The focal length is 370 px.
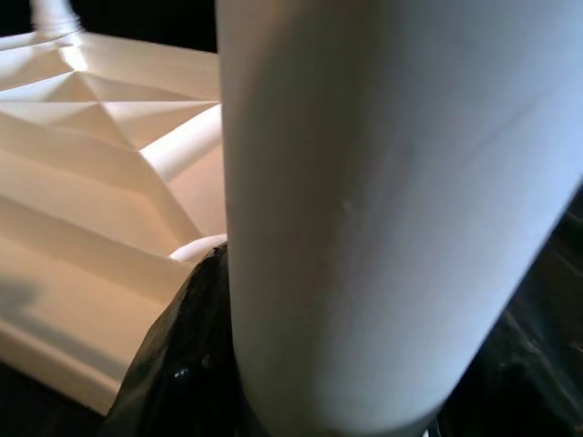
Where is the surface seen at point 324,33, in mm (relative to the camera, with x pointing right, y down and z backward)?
(3, -19, -38)

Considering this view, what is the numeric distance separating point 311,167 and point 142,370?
43 millimetres

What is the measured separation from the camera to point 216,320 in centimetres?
6.3

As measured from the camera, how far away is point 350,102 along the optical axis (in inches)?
1.58

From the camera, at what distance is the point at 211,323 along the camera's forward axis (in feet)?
0.206

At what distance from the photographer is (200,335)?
0.201 feet

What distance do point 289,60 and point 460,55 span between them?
0.018m

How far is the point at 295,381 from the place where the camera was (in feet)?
0.175

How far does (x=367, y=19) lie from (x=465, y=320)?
4.0 centimetres

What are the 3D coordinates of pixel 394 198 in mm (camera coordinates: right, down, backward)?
(12, -2, -44)

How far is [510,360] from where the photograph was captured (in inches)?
2.18

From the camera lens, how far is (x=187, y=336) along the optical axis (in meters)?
0.061

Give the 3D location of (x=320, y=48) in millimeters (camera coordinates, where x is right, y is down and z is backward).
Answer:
(3, -18, -39)

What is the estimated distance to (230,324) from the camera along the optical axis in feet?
0.205

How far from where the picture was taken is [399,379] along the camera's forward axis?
52 millimetres

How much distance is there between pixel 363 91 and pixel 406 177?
11mm

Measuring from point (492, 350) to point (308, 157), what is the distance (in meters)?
0.042
